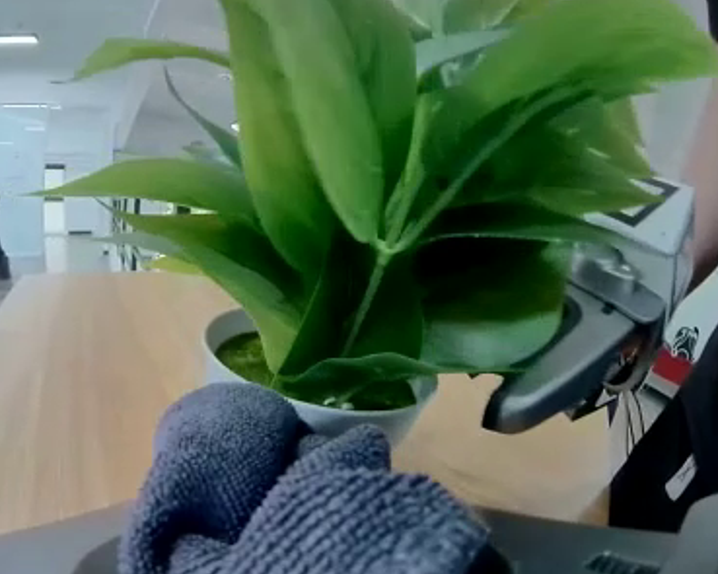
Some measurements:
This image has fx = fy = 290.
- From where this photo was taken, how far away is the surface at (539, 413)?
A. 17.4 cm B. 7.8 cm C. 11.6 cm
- C
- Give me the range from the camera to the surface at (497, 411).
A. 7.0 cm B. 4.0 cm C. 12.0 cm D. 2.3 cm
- C
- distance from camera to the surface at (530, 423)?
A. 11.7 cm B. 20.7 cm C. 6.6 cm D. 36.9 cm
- A
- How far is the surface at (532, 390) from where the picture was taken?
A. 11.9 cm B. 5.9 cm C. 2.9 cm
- A
